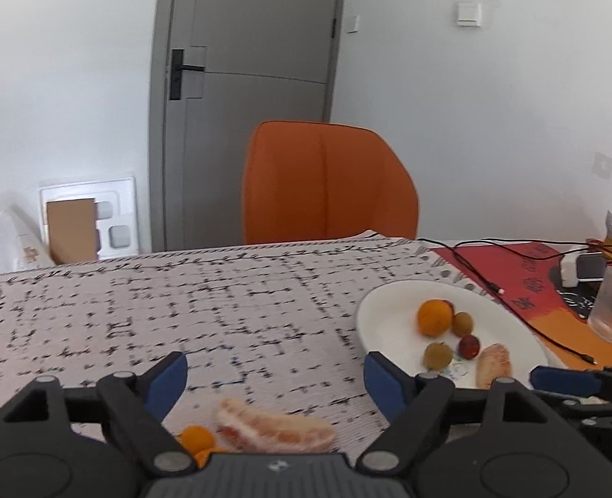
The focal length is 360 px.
Is the worktop at (186, 298) located more distant from the camera compared to the point at (198, 217)? Reply YES or NO. -> NO.
Is the pomelo slice at (276, 430) located more distant from the camera compared to the point at (333, 141)? Reply YES or NO. -> NO.
Is the point at (5, 88) located more distant from the camera compared to the point at (296, 43)? Reply YES or NO. -> NO.
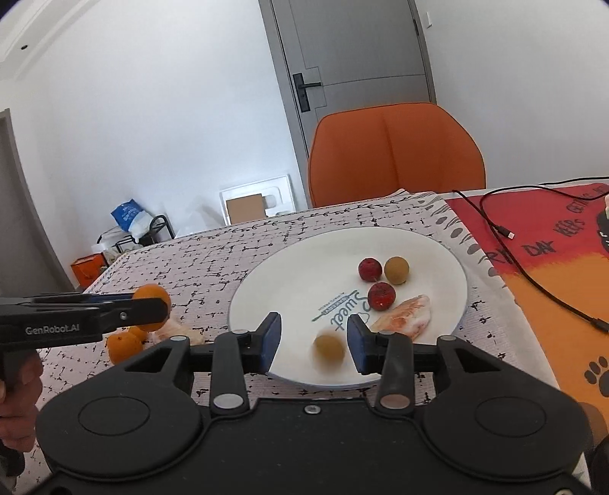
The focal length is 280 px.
Is the peeled segment at (405, 316) located more distant from the camera compared to the plate at (289, 289)? Reply YES or NO. -> NO.
Is the point at (205, 313) located more distant from the camera compared to the point at (261, 205)? Reply YES or NO. -> NO.
Is the point at (421, 54) located more distant from the camera compared to the point at (154, 137)? Reply YES or NO. -> NO.
